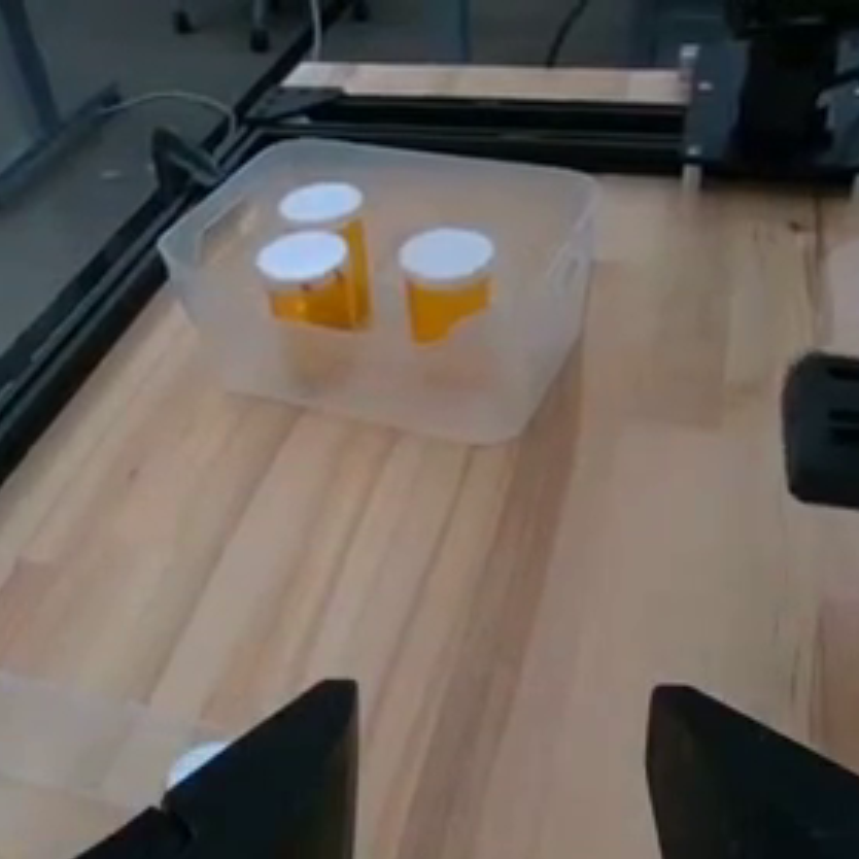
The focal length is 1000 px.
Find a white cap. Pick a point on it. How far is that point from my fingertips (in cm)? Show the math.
Where the fingertips would meet: at (523, 740), depth ≈ 11.0 cm
White cap: at (446, 251), depth ≈ 48.2 cm
Forward = object depth - fingertip depth = 48.2 - 11.0 = 37.2 cm
Right of the fingertips ≈ -0.2 cm
Down from the fingertips ≈ -17.0 cm
Straight-line distance = sqrt(forward^2 + right^2 + down^2) = sqrt(37.2^2 + (-0.2)^2 + (-17.0)^2) = 40.9 cm
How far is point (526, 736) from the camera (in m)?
0.374
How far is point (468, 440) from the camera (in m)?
0.491
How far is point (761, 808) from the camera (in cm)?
7.8
